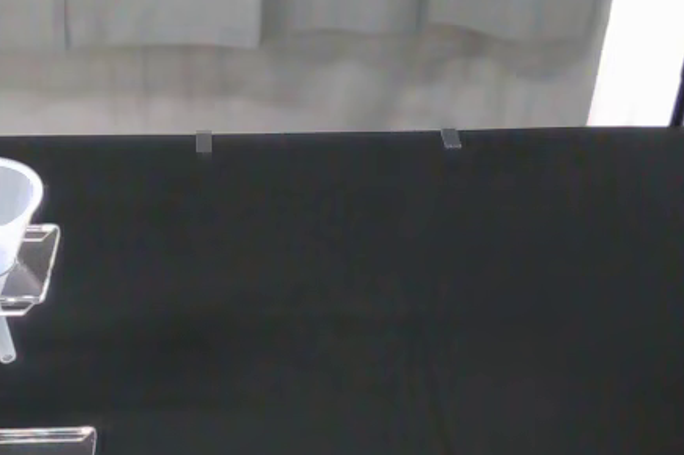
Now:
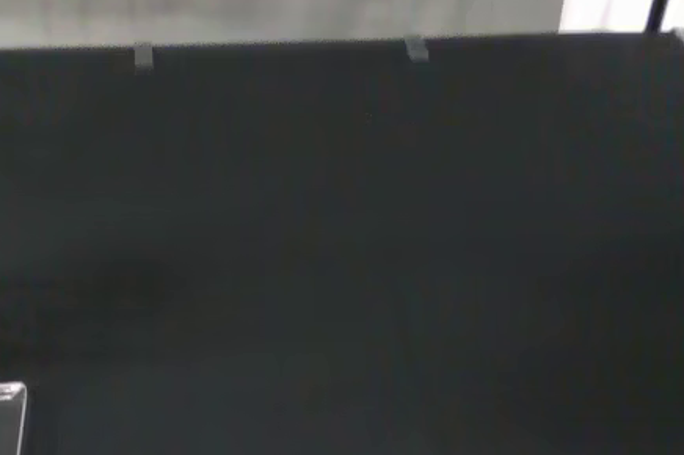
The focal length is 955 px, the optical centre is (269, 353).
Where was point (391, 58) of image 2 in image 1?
[427, 149]
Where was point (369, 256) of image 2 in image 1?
[402, 324]
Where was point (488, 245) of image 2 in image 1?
[511, 317]
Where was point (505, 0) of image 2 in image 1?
[538, 96]
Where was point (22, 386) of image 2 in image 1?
[93, 430]
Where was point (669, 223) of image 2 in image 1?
[678, 301]
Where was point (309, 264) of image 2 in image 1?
[348, 330]
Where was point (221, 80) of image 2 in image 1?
[273, 166]
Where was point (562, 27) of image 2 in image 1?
[590, 122]
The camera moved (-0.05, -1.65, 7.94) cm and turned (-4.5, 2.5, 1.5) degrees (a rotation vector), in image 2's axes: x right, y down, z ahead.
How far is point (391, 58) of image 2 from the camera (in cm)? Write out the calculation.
Same point in image 1: (427, 149)
Lens distortion: small
Without the rotation = (427, 149) rotated by (4.5, -2.5, -1.5) degrees = (381, 67)
Shift in x = 381 - 391 = -10 px
Pixels from centre = 381 - 269 = 112 px
Depth = (focal length * move right - pixels from centre * move ahead) / shift = (955 * (-0.05) - 112 * 7.94) / (-10) = (-47.75 - 889.28) / (-10) = -937.03 / (-10) = 93.7 cm
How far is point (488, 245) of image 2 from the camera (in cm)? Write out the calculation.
Same point in image 1: (511, 317)
Lens distortion: small
Without the rotation = (511, 317) rotated by (4.5, -2.5, -1.5) degrees = (466, 236)
Shift in x = 466 - 488 = -22 px
Pixels from centre = 466 - 269 = 197 px
Depth = (focal length * move right - pixels from centre * move ahead) / shift = (955 * (-0.05) - 197 * 7.94) / (-22) = (-47.75 - 1564.18) / (-22) = -1611.93 / (-22) = 73.3 cm
